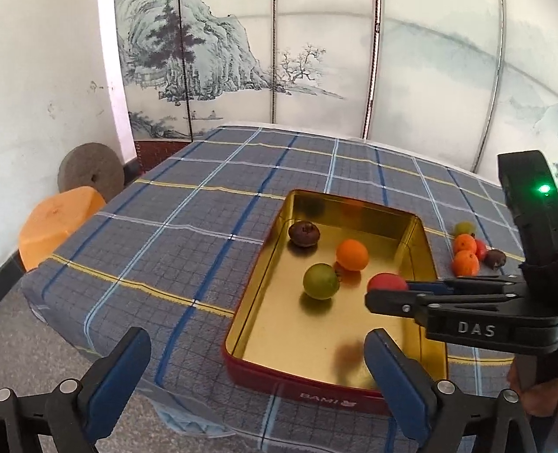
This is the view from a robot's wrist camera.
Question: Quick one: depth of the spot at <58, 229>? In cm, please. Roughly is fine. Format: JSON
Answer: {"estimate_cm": 57}

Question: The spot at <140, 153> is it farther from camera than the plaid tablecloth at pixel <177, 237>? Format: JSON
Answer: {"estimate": true}

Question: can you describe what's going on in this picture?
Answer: a black gripper is holding a red fruit-like thing over a shiny gold container with a few other round fruits in it. it all sits on a checked cloth, with more fruit off to the right. behind the table there are panels painted with a misty mountain landscape.

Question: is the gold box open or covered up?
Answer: it's open, and you can see right inside it.

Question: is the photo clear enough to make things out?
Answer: yeah, it's bright and clear enough to make out the main things, though it's a little soft.

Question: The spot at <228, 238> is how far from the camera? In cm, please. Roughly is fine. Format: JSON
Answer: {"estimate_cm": 33}

